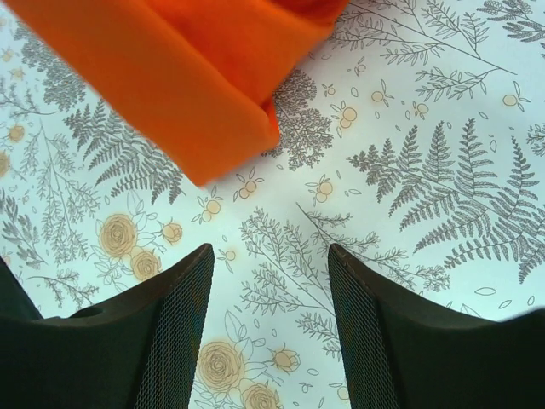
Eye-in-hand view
When the surface at (x=354, y=164) and the surface at (x=122, y=204) are compared by distance to the camera, the closer is the surface at (x=354, y=164).
Of the surface at (x=63, y=167) and the surface at (x=380, y=44), the one nearer the lens is the surface at (x=380, y=44).
The straight-line distance between the surface at (x=122, y=204) and the surface at (x=381, y=40) is 26.0 cm.
From the lens, the surface at (x=394, y=83) is about 25.0 cm away.
In camera coordinates, the surface at (x=381, y=40) has a depth of 25.6 cm.
The surface at (x=509, y=164) appears at a camera distance of 22.4 cm.
The surface at (x=380, y=44) lies at a distance from the surface at (x=394, y=83) of about 3.4 cm.
The Euclidean distance from the surface at (x=509, y=164) to the surface at (x=63, y=167) measures 38.3 cm.
